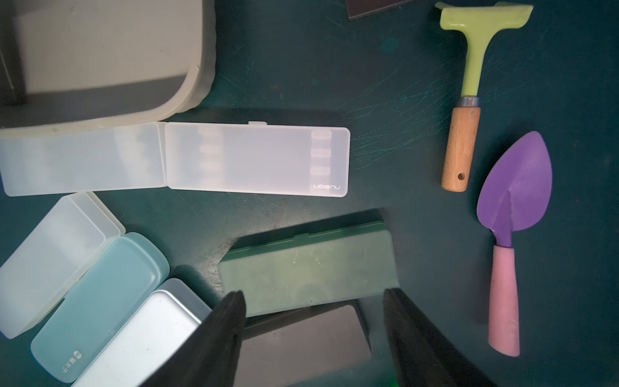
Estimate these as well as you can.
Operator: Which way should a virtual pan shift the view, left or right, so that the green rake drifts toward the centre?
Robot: right
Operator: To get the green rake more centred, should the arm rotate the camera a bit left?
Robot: no
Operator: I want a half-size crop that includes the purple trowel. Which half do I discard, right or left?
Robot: left
